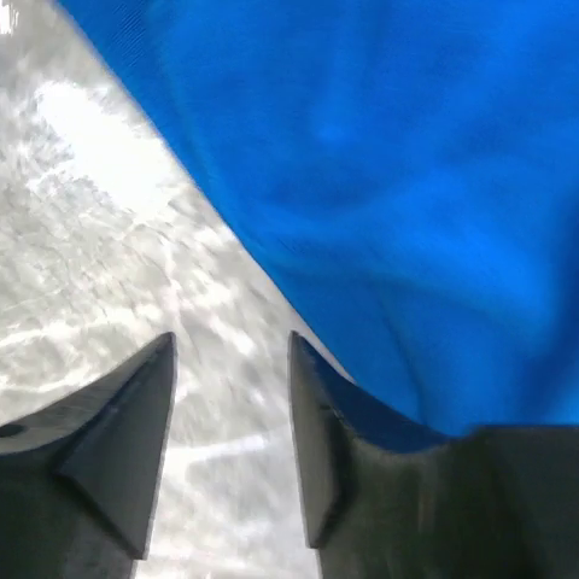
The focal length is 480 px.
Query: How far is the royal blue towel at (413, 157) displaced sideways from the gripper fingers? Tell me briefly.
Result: Close to 72 mm right.
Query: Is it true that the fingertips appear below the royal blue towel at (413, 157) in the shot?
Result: Yes.
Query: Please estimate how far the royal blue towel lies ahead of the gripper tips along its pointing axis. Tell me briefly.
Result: Around 82 mm forward.
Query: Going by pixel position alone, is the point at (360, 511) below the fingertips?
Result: Yes.
